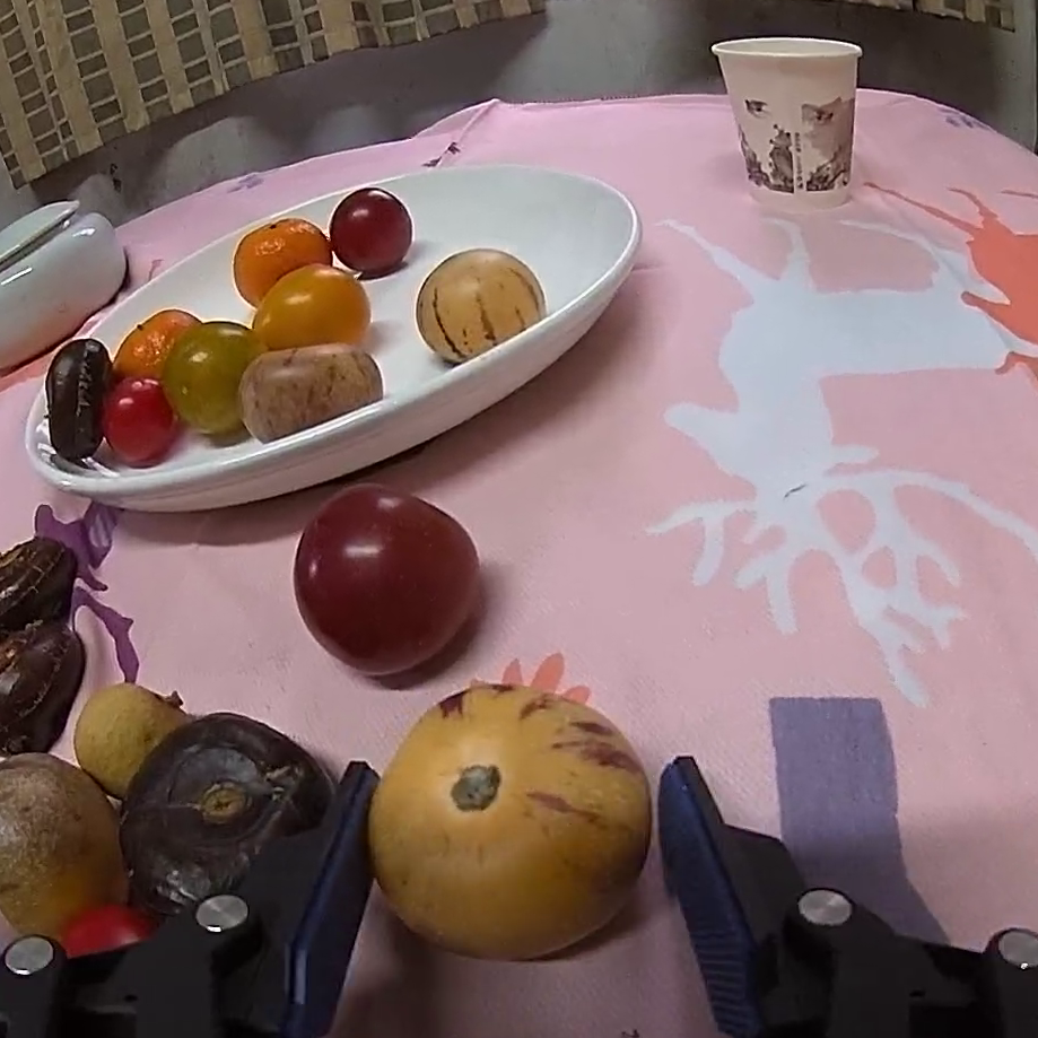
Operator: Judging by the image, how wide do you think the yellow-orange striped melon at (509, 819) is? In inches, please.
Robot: 1.7
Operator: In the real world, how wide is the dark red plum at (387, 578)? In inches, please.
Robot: 1.6
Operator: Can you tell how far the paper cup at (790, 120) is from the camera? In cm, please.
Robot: 24.3
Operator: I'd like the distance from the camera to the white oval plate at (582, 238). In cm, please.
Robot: 25.0
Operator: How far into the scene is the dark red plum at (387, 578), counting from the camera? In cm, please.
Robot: 13.4
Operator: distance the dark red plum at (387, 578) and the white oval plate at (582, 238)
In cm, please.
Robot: 18.9
